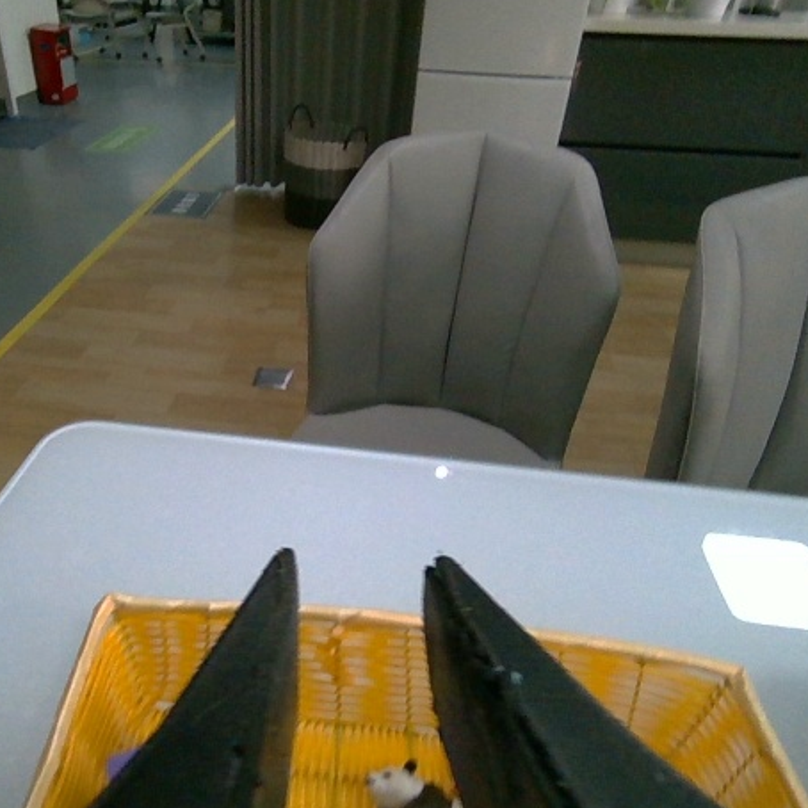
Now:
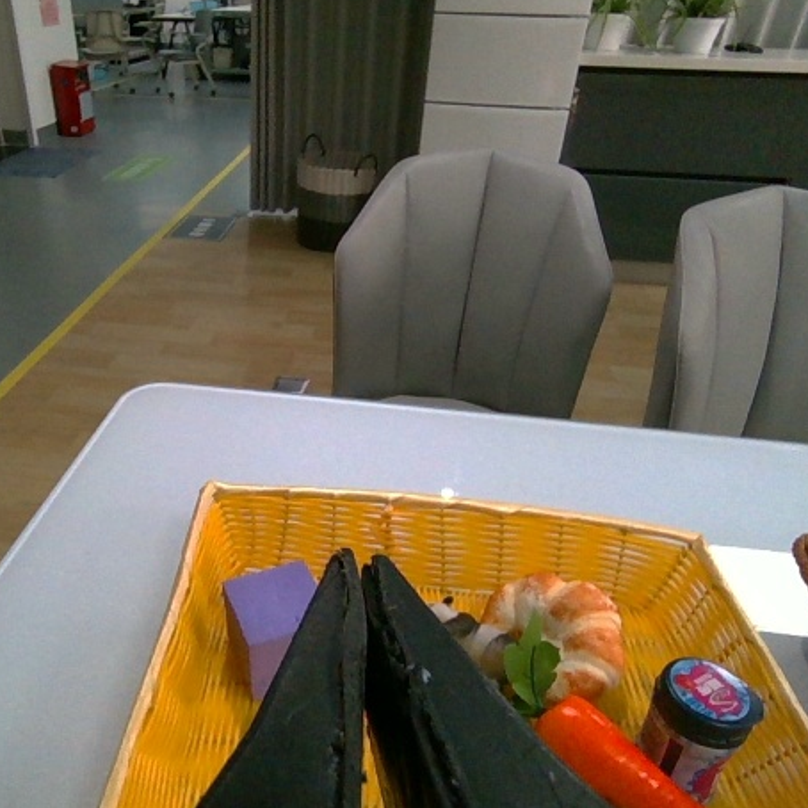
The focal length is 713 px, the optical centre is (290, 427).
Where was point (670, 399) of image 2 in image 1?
[685, 425]
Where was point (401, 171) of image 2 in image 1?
[383, 157]
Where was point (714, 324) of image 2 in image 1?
[738, 340]
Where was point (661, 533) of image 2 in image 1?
[690, 663]
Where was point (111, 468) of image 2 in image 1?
[17, 538]
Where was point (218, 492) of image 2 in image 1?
[118, 608]
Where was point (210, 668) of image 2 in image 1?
out of view
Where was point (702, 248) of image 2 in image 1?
[726, 252]
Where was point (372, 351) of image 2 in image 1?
[349, 363]
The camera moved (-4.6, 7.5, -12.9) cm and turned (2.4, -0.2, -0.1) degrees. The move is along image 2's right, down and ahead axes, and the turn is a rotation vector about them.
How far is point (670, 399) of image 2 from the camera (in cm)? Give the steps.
Match in image 1: (685, 425)
Lens distortion: small
Without the rotation = (685, 425) rotated by (-2.4, 0.2, 0.1) degrees = (689, 456)
Disparity in y = 456 − 399 = 57 px
Pixels from centre = 456 − 427 = 29 px
Depth = (focal length × move down − pixels from centre × move ahead) / disparity = (713 × 7.5 − 29 × (-12.9)) / 57 = (5347.5 − (-374.1)) / 57 = 5721.6 / 57 = 100.4 cm
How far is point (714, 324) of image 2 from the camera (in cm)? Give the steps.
Match in image 1: (738, 340)
Lens distortion: small
Without the rotation = (738, 340) rotated by (-2.4, 0.2, 0.1) degrees = (740, 371)
Disparity in y = 371 − 324 = 47 px
Pixels from centre = 371 − 427 = -56 px
Depth = (focal length × move down − pixels from centre × move ahead) / disparity = (713 × 7.5 − (-56) × (-12.9)) / 47 = (5347.5 − 722.4) / 47 = 4625.1 / 47 = 98.4 cm
